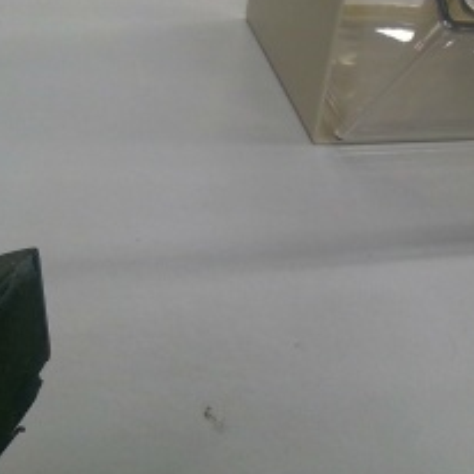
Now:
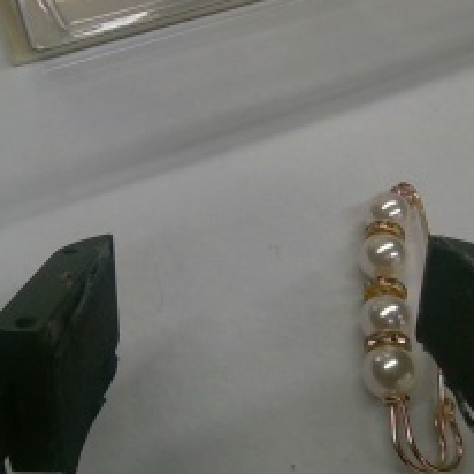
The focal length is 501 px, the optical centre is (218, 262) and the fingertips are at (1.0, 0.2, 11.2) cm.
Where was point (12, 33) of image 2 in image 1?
[319, 118]
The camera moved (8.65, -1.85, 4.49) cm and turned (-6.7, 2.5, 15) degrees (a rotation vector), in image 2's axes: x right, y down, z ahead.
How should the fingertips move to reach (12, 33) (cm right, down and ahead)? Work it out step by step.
Same point in image 1: (319, 118)
Lens distortion: small
Corrected for the turn = (319, 118) rotated by (6.7, -2.5, -15) degrees = (251, 34)
Shift in x = 251 − 12 = 239 px
Pixels from centre = 251 − 218 = 33 px
Depth = (focal length × move right − pixels from centre × move ahead) ÷ shift = (501 × 8.65 − 33 × 4.49) ÷ 239 = (4333.65 − 148.17) ÷ 239 = 4185.48 ÷ 239 = 17.5 cm
Right of the camera = (x − centre x) × depth ÷ focal length = (12 − 218) × 17.5 ÷ 501 = -7.2 cm
Down from the camera = (y − centre y) × depth ÷ focal length = (33 − 262) × 17.5 ÷ 501 = -8.0 cm
Offset = (right, down, depth) − fingertips = (-7.2, -8.0, 17.5) − (1.0, 0.2, 11.2) = (-8.2, -8.2, 6.3) cm
Between the fingers? no
